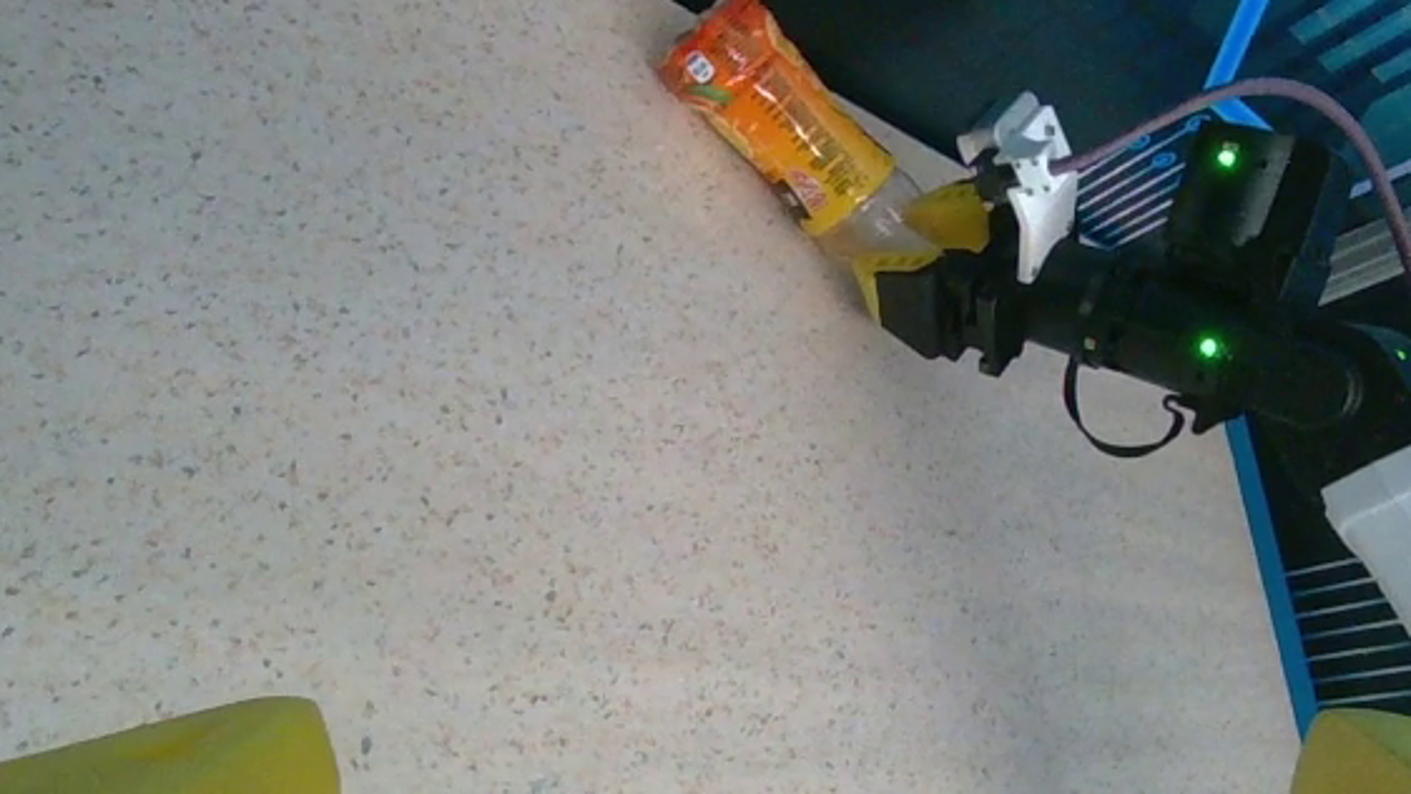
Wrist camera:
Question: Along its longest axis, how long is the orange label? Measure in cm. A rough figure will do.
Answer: 12 centimeters

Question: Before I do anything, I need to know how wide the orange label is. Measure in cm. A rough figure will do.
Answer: 6 centimeters

